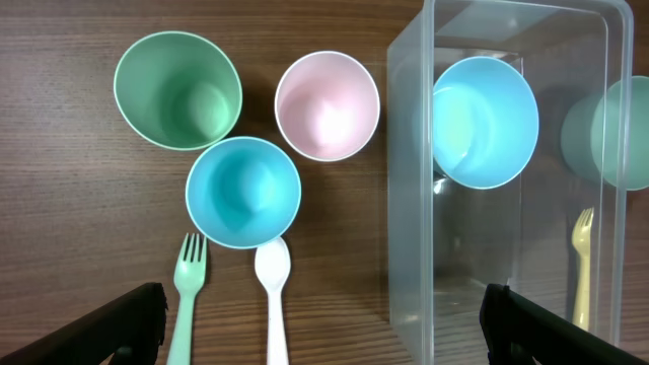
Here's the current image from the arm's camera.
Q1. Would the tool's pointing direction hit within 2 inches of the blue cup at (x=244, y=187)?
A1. no

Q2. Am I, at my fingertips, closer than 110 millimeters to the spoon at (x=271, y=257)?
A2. no

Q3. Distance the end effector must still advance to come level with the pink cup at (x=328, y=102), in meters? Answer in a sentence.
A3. Along where the gripper points, the separation between its tips and the pink cup at (x=328, y=102) is 0.240 meters.

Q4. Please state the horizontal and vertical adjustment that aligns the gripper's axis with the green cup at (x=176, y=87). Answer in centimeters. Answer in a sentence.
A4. The alignment correction needed for the green cup at (x=176, y=87) in the gripper's own frame is 12.4 centimeters left and 2.3 centimeters up.

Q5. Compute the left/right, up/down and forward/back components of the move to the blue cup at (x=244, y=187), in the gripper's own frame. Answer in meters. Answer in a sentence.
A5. In the gripper's own frame, the offset from the fingertips to the blue cup at (x=244, y=187) is 0.073 meters left, 0.063 meters down and 0.197 meters forward.

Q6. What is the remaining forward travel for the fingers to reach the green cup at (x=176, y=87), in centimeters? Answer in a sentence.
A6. The forward offset of the green cup at (x=176, y=87) from the gripper's fingertips along the gripper's axis is 21.1 centimeters.

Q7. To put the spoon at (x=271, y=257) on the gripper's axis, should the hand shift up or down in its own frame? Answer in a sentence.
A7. For pointing at the spoon at (x=271, y=257), the required vertical shift in the end effector's frame is down.

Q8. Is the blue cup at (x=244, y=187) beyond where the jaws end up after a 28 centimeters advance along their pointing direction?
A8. no

